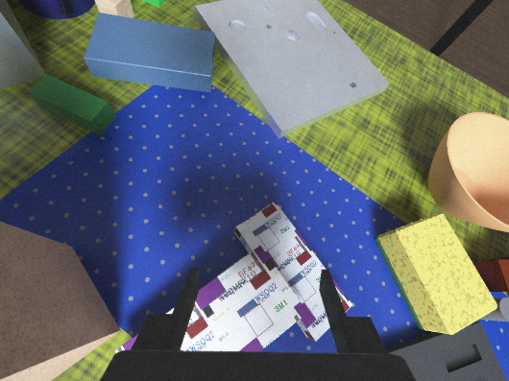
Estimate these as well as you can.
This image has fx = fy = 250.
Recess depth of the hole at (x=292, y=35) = 0.4 inches
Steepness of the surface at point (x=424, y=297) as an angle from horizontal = 90 degrees
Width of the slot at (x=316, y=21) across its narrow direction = 0.7 inches
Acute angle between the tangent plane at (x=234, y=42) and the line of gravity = 90 degrees
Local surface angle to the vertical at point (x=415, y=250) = 89 degrees
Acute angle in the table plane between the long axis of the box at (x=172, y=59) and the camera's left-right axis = 0 degrees
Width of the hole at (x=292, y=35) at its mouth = 0.8 inches
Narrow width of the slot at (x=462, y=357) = 0.5 inches
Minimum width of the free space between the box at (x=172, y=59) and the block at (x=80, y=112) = 1.3 inches
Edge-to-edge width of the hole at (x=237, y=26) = 0.9 inches
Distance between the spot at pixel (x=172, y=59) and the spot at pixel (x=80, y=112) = 4.3 inches
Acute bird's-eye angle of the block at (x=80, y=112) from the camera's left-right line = 22 degrees
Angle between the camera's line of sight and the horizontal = 65 degrees
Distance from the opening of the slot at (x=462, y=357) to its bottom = 0.2 inches
